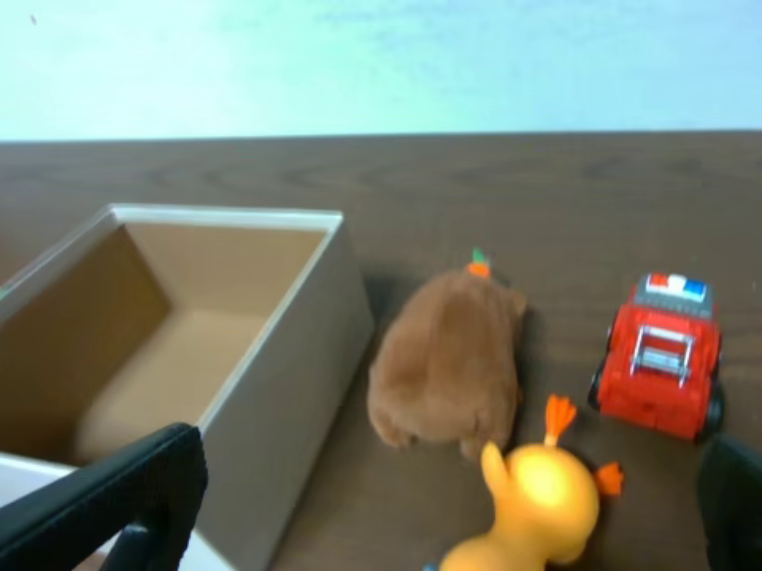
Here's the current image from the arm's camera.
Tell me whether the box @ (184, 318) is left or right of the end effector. Left for the box @ (184, 318).
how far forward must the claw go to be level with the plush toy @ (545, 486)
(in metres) Looks like 0.106 metres.
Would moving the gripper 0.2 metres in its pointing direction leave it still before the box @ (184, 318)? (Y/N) Y
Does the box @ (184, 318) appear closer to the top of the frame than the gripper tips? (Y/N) Y.
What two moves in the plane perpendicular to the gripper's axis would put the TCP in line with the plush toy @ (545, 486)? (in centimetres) Shift 4.7 centimetres right and 11.4 centimetres down.
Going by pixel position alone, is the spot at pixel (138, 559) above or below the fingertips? In the image, the spot at pixel (138, 559) is below the fingertips.
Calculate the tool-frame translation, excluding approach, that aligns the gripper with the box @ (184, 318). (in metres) You'd move 0.216 metres left and 0.131 metres down.
